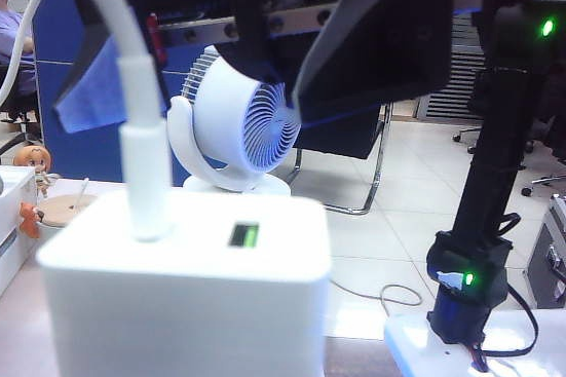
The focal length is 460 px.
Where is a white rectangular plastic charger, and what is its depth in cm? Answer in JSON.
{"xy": [190, 331], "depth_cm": 6.8}
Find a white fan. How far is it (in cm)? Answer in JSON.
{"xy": [231, 118], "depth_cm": 72.1}
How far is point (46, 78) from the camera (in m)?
2.465
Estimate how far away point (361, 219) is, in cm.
276.2
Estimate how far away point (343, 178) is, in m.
3.367
